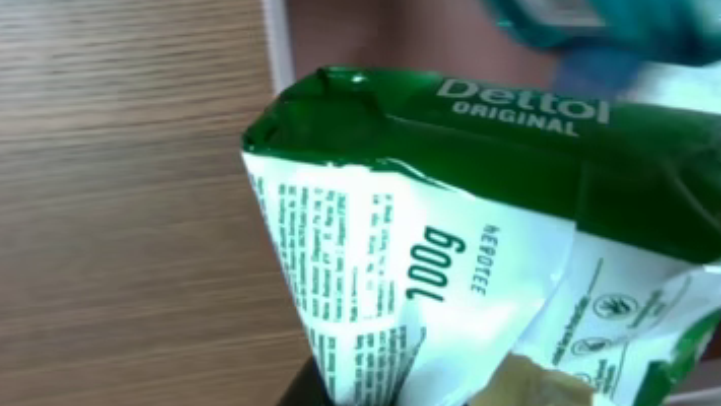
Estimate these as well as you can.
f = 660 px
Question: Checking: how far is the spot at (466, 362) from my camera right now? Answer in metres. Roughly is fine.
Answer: Roughly 0.07 metres.

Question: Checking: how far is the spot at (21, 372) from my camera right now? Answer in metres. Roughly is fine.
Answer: Roughly 0.26 metres.

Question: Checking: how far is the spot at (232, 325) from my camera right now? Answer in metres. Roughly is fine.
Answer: Roughly 0.26 metres.

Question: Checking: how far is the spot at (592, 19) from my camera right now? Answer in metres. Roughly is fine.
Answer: Roughly 0.15 metres.

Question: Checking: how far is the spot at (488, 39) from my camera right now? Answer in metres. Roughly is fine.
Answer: Roughly 0.24 metres.

